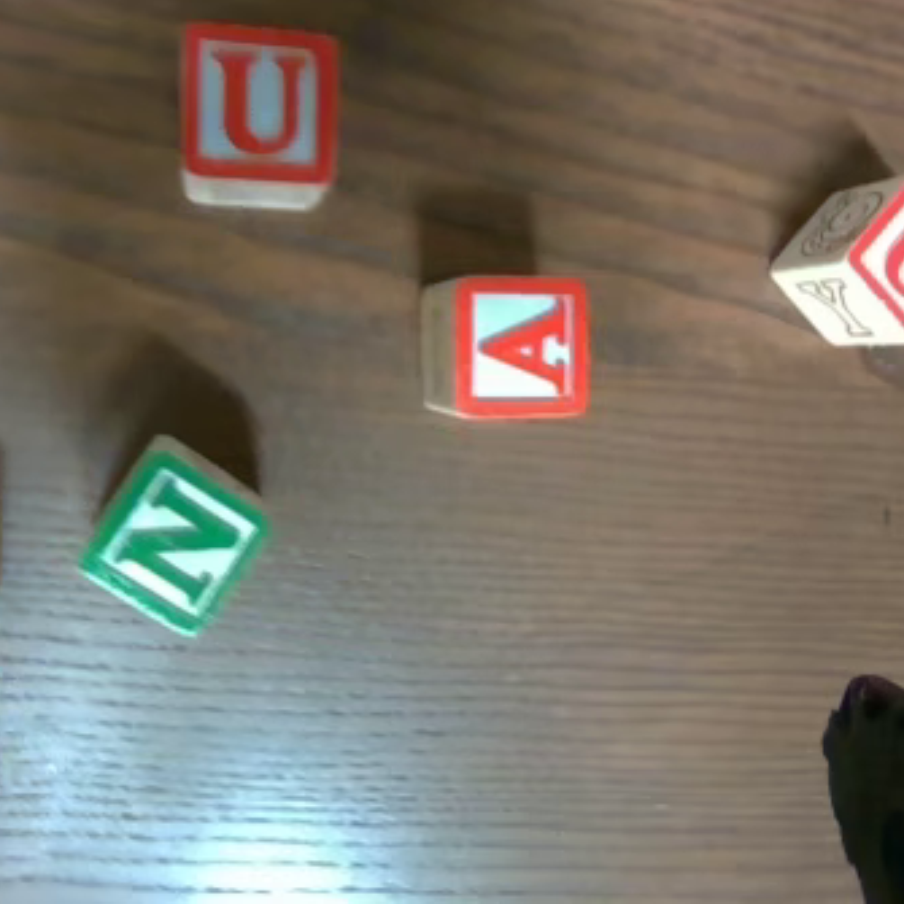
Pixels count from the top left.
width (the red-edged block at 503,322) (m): 0.04
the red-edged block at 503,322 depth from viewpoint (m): 0.19
